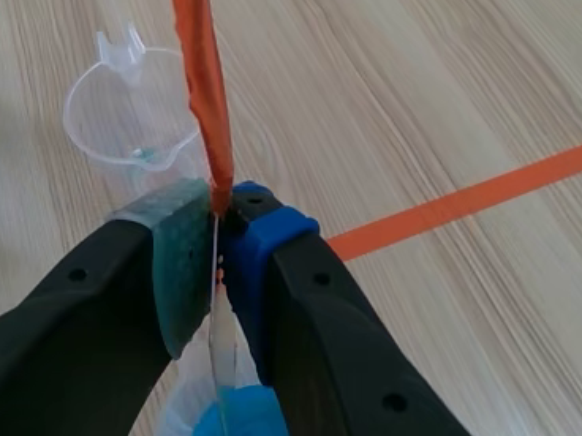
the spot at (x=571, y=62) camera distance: 19.6 inches
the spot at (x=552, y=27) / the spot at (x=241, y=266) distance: 19.5 inches
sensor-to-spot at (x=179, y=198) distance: 4.5 inches
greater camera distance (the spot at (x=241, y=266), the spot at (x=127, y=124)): the spot at (x=127, y=124)
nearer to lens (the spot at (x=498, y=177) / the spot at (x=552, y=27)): the spot at (x=498, y=177)
